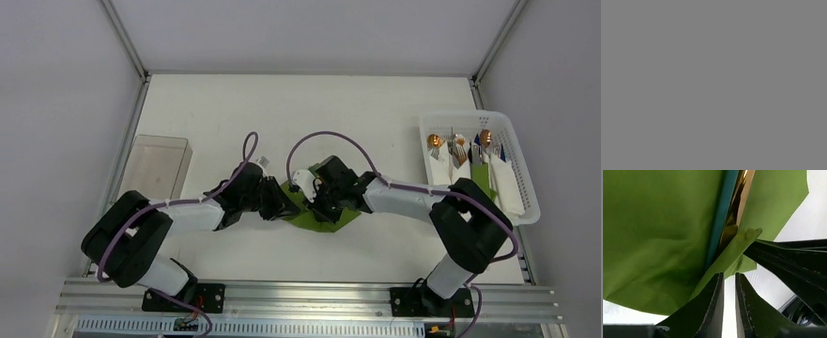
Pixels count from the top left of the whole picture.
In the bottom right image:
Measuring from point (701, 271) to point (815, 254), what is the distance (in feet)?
0.255

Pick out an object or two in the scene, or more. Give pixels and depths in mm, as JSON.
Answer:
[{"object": "napkin", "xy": [616, 171], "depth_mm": 107}]

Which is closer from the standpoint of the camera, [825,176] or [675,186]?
[675,186]

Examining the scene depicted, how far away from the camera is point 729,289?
9.57 inches

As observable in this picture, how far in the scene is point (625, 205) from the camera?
117 mm

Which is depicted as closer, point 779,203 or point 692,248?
point 692,248

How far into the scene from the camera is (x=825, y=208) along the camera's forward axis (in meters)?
0.353

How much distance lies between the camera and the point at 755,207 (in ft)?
0.683

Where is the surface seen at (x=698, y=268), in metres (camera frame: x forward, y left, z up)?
(0.184, 0.011, -0.010)

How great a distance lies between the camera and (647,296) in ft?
0.479

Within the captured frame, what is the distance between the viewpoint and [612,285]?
128 millimetres

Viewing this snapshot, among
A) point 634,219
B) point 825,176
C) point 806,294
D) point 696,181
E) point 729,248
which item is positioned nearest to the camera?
point 634,219

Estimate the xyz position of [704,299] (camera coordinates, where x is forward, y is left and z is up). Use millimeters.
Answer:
(105, 4, -18)

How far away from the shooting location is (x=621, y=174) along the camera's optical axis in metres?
0.109

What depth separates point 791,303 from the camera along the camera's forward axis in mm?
426

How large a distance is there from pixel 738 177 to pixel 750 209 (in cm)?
4.0

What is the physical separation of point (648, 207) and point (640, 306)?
0.052m
